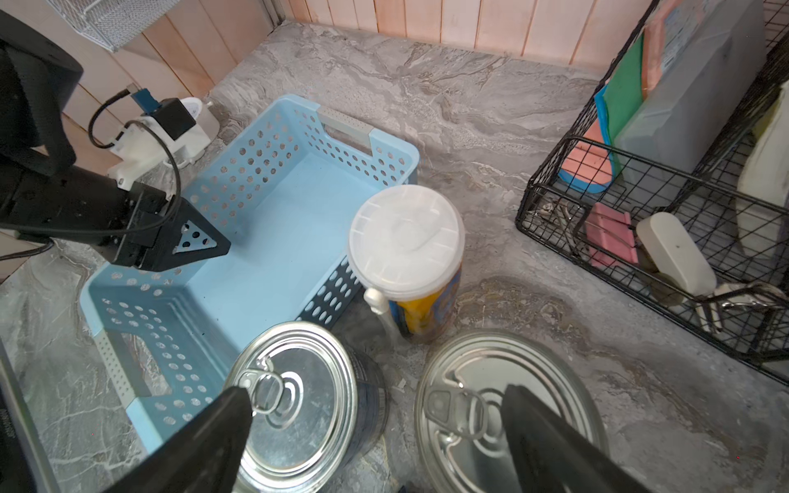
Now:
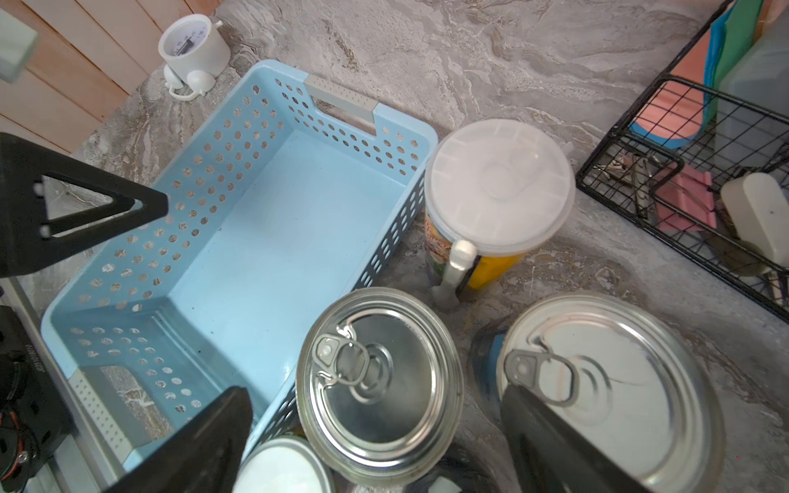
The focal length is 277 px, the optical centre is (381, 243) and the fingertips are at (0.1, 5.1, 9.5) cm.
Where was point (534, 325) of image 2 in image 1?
[449, 362]
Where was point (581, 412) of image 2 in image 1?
[489, 445]
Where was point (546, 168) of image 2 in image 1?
[441, 223]
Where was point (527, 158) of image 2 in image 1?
[429, 215]
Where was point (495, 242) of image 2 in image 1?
[397, 289]
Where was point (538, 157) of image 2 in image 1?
[438, 214]
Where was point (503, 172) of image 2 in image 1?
[408, 228]
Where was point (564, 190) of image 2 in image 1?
[453, 242]
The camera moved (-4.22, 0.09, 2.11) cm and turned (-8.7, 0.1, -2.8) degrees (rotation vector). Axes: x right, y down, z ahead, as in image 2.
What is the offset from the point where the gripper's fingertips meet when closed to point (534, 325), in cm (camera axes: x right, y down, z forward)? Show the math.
Same point in image 1: (449, 362)
Lens distortion: small
Corrected for the turn = (449, 362) rotated by (8.7, -0.1, 2.8) degrees = (440, 318)
Shift in x = 440 - 534 = -94 px
Pixels from centre = 440 - 381 = 59 px
Depth = (focal length × move right - pixels from centre × move ahead) / shift = (277 × (-4.22) - 59 × 2.11) / (-94) = (-1168.94 - 124.49) / (-94) = -1293.43 / (-94) = 13.8 cm
Right of the camera ≈ 7.7 cm
Down from the camera ≈ 3.8 cm
From the fingertips = (right, down, depth) - fingertips = (7.7, 3.8, 13.8) - (0.1, 5.1, 9.5) = (7.6, -1.3, 4.3) cm
Is that point where the fingertips would close? no
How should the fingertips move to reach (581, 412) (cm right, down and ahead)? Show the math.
Same point in image 1: (489, 445)
Lens distortion: small
Corrected for the turn = (489, 445) rotated by (8.7, -0.1, 2.8) degrees = (471, 391)
Shift in x = 471 - 581 = -110 px
Pixels from centre = 471 - 381 = 90 px
Depth = (focal length × move right - pixels from centre × move ahead) / shift = (277 × (-4.22) - 90 × 2.11) / (-110) = (-1168.94 - 189.9) / (-110) = -1358.84 / (-110) = 12.4 cm
Right of the camera ≈ 9.0 cm
Down from the camera ≈ 7.1 cm
From the fingertips = (right, down, depth) - fingertips = (9.0, 7.1, 12.4) - (0.1, 5.1, 9.5) = (8.9, 2.0, 2.9) cm
Is that point where the fingertips would close? no
